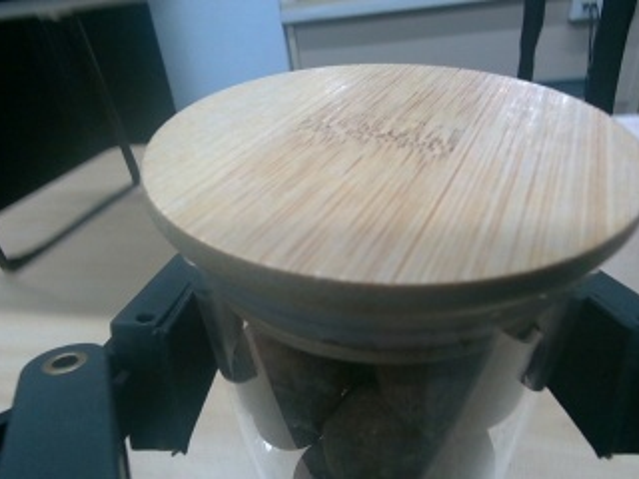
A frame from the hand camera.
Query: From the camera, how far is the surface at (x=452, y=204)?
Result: 5.5 cm.
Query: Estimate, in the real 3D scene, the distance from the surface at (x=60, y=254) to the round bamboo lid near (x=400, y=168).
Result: 48.6 cm.
